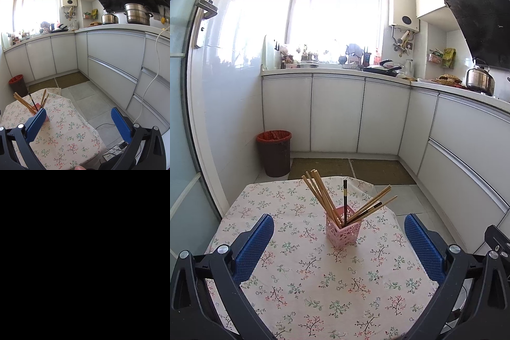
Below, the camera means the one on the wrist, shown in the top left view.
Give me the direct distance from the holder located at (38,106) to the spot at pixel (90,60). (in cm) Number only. 80.8
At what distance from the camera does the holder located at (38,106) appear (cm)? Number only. 39.3
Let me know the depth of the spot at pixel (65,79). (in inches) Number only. 50.9
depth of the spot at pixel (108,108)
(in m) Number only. 0.795
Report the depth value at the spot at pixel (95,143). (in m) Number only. 0.298
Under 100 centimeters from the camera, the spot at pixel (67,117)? Yep
